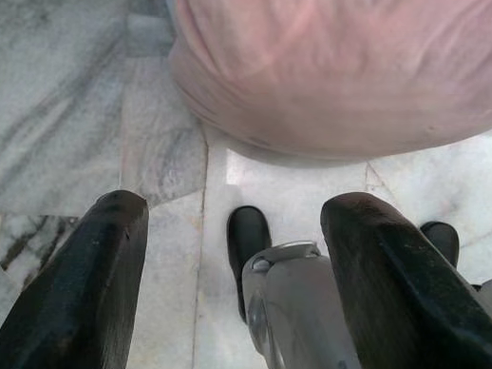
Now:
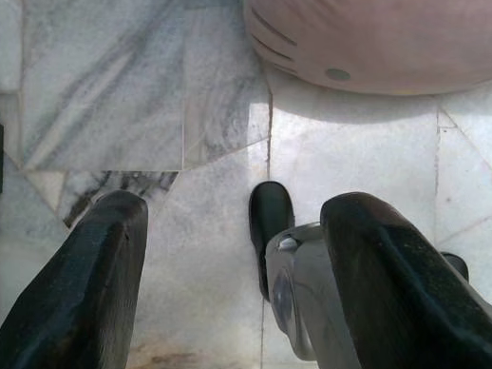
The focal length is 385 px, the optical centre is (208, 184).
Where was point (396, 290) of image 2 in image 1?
on the gripper
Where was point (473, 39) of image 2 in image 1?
[370, 132]
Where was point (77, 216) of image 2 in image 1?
[13, 259]
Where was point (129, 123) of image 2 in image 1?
[67, 168]
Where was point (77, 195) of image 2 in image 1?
[14, 238]
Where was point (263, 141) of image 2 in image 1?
[198, 192]
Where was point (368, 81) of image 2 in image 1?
[287, 151]
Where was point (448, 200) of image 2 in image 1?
hidden
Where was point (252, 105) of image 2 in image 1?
[188, 156]
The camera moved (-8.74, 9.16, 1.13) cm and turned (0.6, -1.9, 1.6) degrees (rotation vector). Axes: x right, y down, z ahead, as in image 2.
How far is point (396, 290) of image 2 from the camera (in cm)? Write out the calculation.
Same point in image 1: it moves with the camera, so can't triangulate
Depth ≈ 6.4 cm
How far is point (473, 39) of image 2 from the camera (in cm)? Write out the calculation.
Same point in image 1: (370, 132)
Lens distortion: small
Without the rotation = (370, 132) rotated by (-0.6, 1.9, -1.6) degrees = (384, 131)
Parallax in y = 131 - 39 = 92 px
Pixels from centre = 131 - 184 = -53 px
Depth = (focal length * move down - pixels from centre * move ahead) / parallax = (385 * 9.16 - (-53) * 1.13) / 92 = (3526.6 - (-59.89)) / 92 = 3586.49 / 92 = 39.0 cm
